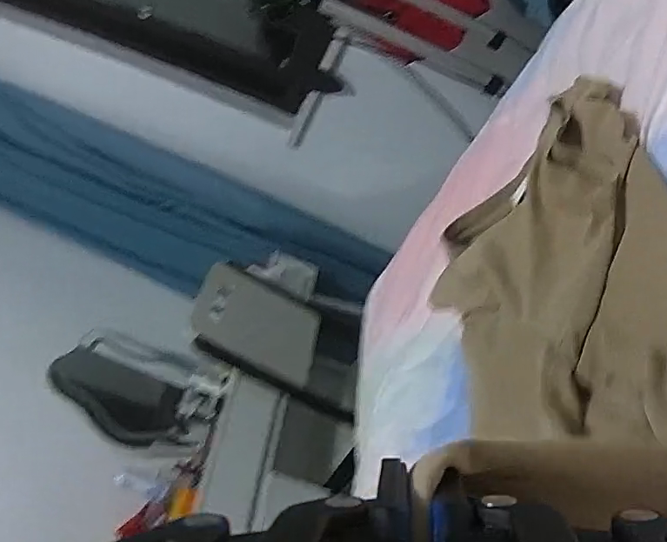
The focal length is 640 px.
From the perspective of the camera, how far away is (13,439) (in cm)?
166.7

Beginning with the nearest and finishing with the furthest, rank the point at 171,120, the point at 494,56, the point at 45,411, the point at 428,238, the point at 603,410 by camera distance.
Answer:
the point at 603,410 < the point at 428,238 < the point at 494,56 < the point at 45,411 < the point at 171,120

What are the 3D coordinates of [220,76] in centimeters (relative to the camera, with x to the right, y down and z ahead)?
(-37.6, -63.3, 202.4)

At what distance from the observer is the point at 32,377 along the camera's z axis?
6.040ft

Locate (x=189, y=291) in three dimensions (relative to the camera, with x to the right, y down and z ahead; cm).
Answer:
(-53.7, 7.2, 236.5)

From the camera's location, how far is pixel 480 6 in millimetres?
1366

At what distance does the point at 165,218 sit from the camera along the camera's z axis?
218.9cm

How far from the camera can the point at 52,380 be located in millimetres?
1829

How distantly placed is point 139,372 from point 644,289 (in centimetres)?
186.8

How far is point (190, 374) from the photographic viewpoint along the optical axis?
2.065m

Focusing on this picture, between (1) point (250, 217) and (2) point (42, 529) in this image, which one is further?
(1) point (250, 217)

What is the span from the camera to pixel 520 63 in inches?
54.44

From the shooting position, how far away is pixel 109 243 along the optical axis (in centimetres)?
226.2

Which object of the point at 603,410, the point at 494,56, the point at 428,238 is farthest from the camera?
the point at 494,56

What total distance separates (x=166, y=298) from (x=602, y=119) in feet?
6.669

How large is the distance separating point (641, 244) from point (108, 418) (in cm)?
171.7

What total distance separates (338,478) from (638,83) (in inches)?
57.26

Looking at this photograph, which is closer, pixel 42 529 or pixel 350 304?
pixel 42 529

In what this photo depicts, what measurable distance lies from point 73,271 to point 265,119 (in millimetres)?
885

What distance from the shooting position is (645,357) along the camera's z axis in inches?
13.32

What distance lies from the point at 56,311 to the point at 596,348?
2.013 metres

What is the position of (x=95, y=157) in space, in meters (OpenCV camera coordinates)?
(-0.819, -0.391, 2.093)

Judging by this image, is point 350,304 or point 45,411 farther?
point 350,304
